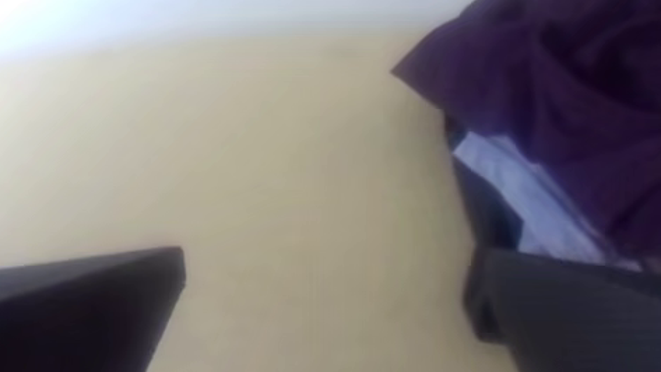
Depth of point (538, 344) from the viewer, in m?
Approximately 0.084 meters.
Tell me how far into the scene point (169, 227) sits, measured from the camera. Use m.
Approximately 0.339 meters.
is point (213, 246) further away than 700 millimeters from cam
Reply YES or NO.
NO.
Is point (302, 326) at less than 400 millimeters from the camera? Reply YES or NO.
YES.
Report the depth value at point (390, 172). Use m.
Approximately 0.354 meters.
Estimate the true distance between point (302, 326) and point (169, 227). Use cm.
Approximately 13.0 centimeters.
